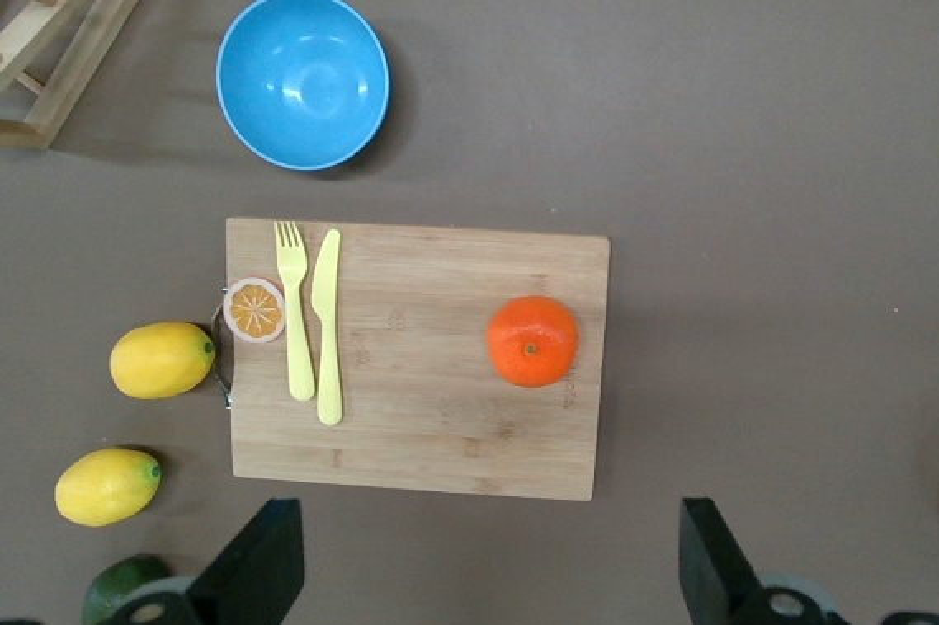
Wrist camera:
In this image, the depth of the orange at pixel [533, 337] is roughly 49 centimetres.
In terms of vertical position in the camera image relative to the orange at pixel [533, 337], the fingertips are further down.
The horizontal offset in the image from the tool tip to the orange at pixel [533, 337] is 1 centimetre right.
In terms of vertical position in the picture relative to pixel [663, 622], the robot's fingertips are further up.
